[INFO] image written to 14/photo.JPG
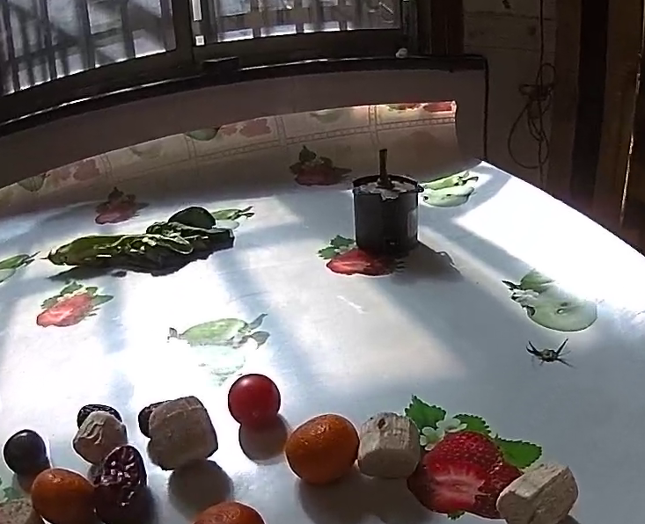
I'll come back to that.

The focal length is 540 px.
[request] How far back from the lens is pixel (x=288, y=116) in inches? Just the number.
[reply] 28.1
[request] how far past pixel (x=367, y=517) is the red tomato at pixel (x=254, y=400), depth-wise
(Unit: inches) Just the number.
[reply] 2.1
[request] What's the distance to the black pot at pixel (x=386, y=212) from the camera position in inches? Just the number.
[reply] 18.4
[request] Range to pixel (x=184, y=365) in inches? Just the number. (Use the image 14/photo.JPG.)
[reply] 13.8
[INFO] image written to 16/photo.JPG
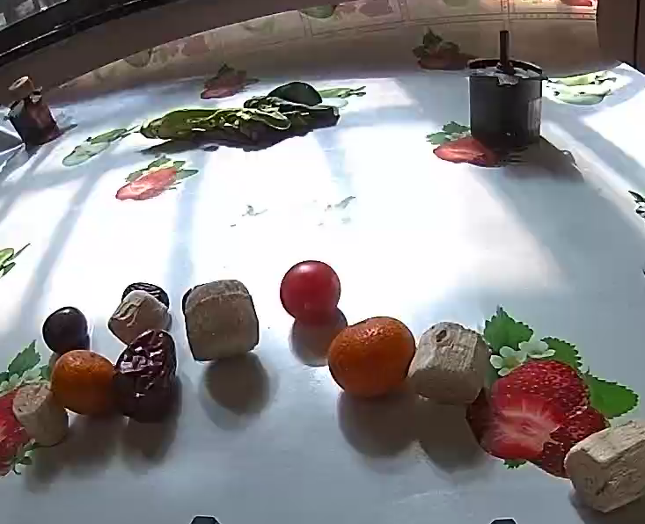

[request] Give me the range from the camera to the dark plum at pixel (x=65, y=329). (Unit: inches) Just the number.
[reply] 10.7
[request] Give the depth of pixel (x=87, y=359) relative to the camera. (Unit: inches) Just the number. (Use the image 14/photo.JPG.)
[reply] 14.5
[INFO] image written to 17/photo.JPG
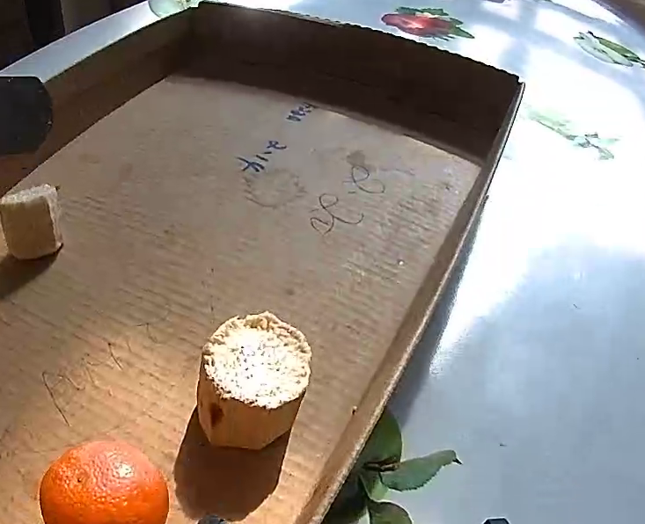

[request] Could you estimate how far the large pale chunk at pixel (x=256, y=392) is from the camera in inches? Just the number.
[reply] 5.1
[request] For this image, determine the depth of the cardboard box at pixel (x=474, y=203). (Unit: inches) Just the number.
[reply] 8.2
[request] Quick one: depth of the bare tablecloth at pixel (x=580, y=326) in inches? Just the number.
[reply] 7.4
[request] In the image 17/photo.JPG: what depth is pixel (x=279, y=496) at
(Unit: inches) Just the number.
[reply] 5.3
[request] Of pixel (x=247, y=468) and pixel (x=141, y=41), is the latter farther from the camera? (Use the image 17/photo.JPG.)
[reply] Yes.
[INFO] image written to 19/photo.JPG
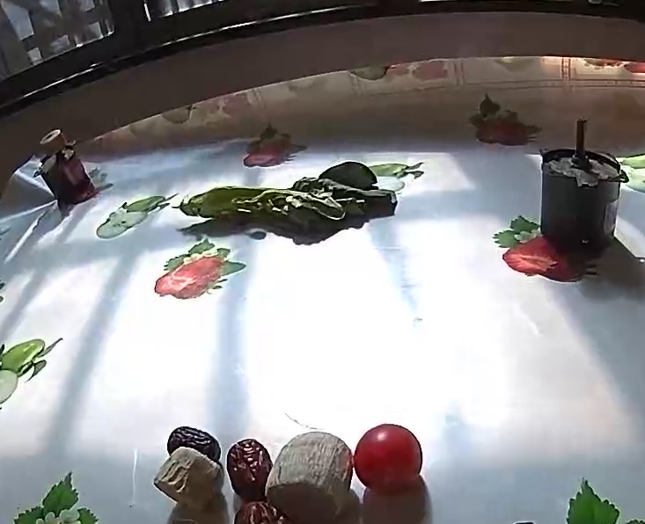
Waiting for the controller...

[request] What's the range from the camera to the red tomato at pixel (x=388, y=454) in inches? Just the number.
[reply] 8.3
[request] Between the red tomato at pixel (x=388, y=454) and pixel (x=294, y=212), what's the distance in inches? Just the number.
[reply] 10.5
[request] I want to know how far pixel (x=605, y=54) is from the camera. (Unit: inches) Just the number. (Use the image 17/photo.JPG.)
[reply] 17.1
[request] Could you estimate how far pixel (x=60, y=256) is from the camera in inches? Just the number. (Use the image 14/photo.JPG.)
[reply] 20.4
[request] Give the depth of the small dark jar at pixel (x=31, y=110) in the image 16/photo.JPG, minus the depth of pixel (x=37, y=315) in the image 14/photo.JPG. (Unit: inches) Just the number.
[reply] 9.0
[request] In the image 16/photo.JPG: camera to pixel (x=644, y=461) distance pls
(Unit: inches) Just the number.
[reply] 5.8
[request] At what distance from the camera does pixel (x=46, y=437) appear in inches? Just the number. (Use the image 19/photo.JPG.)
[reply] 11.5
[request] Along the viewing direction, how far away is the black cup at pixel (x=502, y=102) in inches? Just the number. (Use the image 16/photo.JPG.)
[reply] 15.2
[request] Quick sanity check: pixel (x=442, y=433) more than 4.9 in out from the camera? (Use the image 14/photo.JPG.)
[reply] Yes.
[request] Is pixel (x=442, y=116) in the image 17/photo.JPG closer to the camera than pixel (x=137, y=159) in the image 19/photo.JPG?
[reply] Yes.
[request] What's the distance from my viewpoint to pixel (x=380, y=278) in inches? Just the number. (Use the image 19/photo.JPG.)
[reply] 14.5
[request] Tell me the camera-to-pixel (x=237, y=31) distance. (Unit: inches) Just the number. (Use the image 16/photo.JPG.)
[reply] 26.6
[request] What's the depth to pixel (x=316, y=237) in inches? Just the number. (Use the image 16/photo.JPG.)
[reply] 12.9
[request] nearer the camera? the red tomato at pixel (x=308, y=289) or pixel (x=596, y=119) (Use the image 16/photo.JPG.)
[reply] red tomato at pixel (x=308, y=289)
